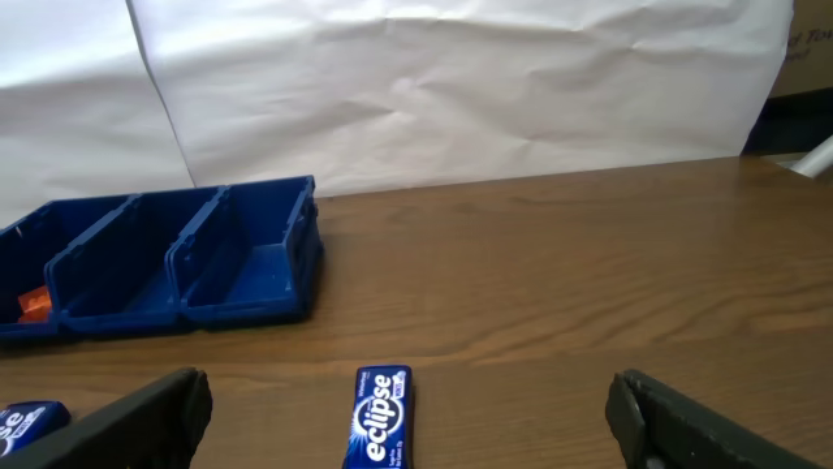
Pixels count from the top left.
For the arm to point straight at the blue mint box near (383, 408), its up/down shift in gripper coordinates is 14.7 centimeters down.
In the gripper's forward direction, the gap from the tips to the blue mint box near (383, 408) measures 11.1 centimeters.
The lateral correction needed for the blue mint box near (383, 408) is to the left.
